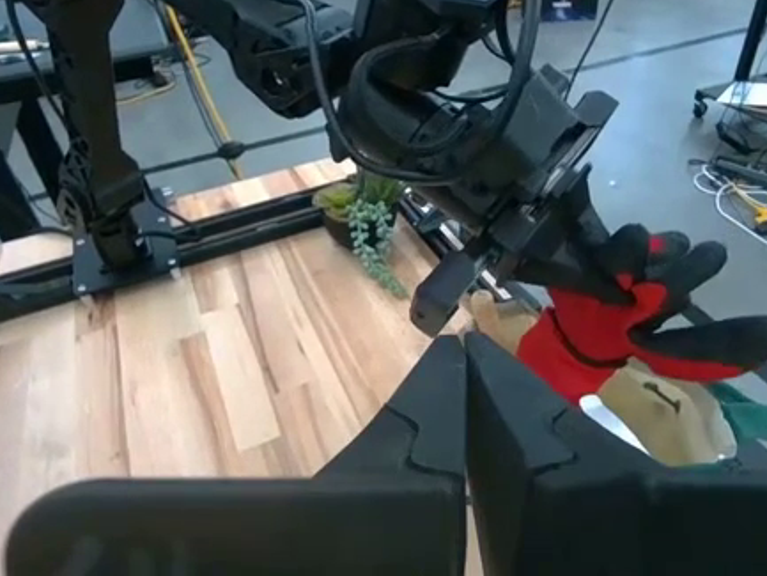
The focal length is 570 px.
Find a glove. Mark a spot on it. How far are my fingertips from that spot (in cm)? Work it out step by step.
Where the fingertips would meet: pixel (461, 357), depth ≈ 10.9 cm
Glove: pixel (590, 334), depth ≈ 37.5 cm
Ahead = object depth - fingertip depth = 37.5 - 10.9 = 26.6 cm
Right of the fingertips ≈ 11.1 cm
Down from the fingertips ≈ 3.0 cm
Distance = sqrt(ahead^2 + right^2 + down^2) = sqrt(26.6^2 + 11.1^2 + 3.0^2) = 29.0 cm
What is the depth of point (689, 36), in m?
3.816
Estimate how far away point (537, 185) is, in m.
0.325
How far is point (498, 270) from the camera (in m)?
0.336
